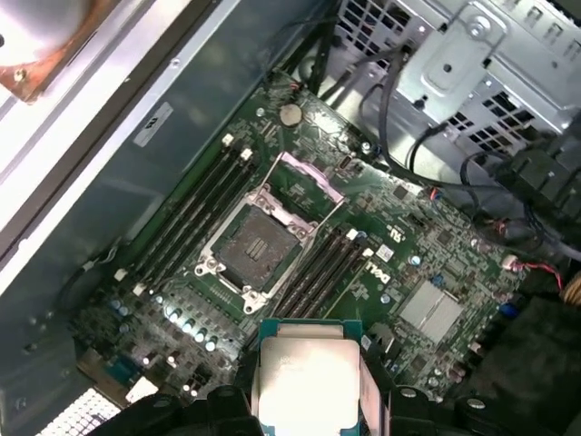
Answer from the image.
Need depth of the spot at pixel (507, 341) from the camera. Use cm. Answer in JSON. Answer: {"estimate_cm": 29.7}
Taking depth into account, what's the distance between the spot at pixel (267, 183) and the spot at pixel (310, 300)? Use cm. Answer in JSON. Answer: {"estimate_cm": 11.3}
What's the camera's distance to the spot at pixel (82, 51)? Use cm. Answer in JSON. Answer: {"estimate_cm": 34.2}
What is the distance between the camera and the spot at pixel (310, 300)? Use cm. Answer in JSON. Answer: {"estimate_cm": 32.4}
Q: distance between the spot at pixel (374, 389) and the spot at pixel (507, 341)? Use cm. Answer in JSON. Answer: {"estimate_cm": 23.6}
